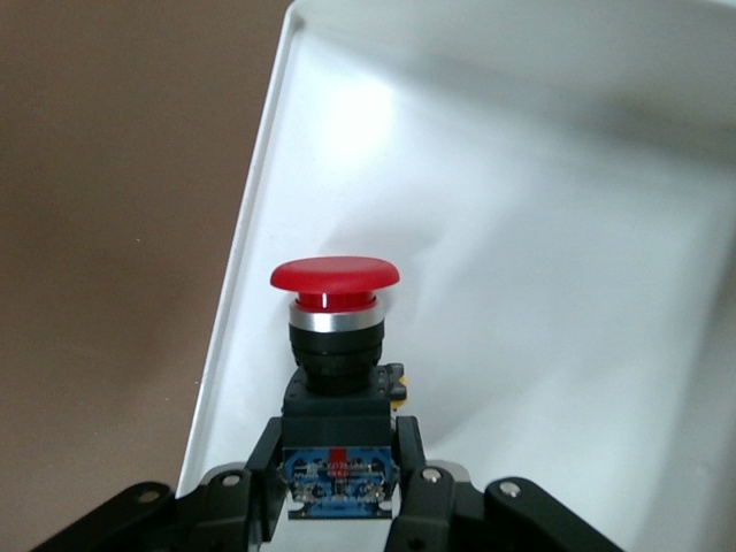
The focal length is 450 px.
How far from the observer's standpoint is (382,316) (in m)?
0.15

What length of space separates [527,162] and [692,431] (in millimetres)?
162

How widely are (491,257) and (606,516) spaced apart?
6.06 inches

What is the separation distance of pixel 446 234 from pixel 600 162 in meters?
0.09

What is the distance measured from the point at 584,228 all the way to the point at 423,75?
11.4 centimetres

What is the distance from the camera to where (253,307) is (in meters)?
0.24

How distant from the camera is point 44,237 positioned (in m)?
0.31

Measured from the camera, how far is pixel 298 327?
0.454 ft

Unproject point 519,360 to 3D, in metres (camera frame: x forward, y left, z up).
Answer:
(0.235, -0.079, -0.044)

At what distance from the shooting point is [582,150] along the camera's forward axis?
22.5cm

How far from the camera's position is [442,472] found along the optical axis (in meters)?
0.12

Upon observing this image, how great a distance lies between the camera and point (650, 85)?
0.20 m

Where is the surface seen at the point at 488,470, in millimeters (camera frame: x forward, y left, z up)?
(238, -63, -104)

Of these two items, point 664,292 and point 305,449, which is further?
point 664,292

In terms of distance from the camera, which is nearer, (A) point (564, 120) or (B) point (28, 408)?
(A) point (564, 120)

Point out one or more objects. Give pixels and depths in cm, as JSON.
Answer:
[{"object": "red cap", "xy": [335, 277], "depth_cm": 13.5}, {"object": "tray floor", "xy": [552, 230], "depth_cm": 22.9}]

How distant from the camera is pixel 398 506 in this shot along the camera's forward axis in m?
0.15

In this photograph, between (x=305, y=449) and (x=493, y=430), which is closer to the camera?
(x=305, y=449)
